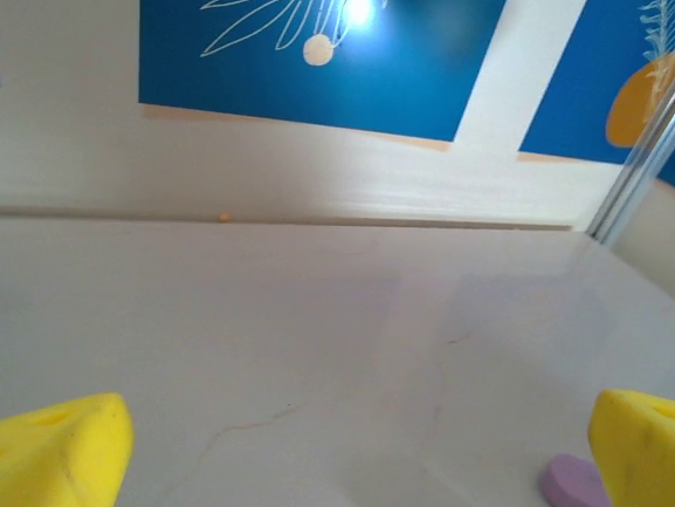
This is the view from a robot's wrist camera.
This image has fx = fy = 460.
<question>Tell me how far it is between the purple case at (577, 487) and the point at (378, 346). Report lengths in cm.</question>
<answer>That's roughly 20.0 centimeters.</answer>
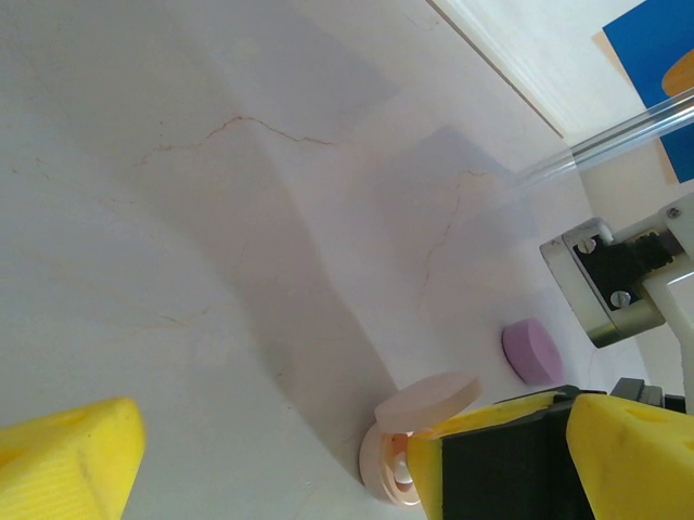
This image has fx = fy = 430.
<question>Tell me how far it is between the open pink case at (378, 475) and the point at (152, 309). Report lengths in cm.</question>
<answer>That's roughly 11.8 centimeters.</answer>
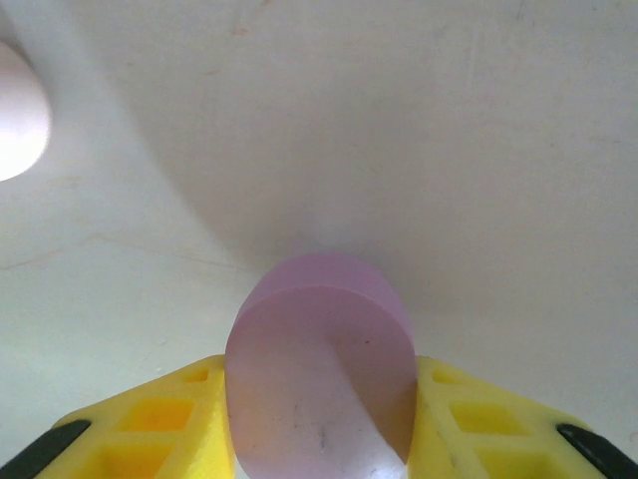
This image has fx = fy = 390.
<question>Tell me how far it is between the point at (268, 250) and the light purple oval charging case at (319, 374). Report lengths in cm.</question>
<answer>That's roughly 4.4 centimeters.</answer>
